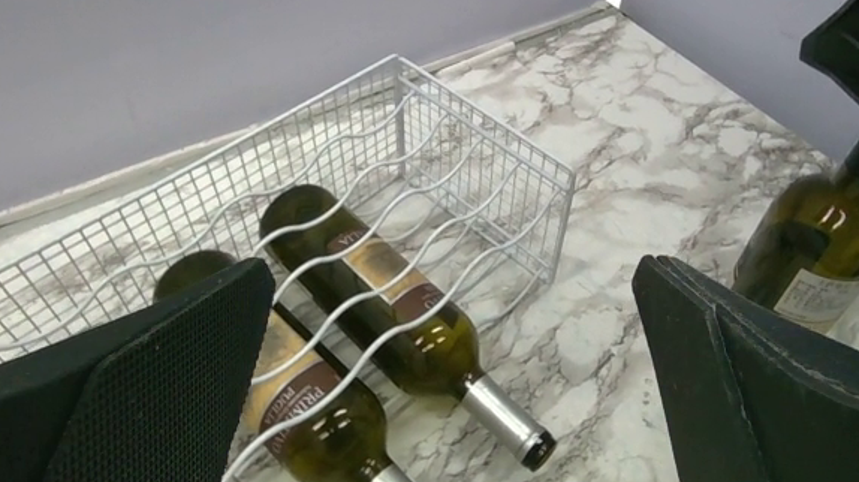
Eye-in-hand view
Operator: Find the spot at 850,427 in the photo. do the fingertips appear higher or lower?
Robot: higher
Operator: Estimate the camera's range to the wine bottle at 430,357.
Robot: 460 millimetres
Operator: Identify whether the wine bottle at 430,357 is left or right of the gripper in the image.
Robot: left
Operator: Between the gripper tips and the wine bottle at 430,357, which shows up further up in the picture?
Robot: the gripper tips
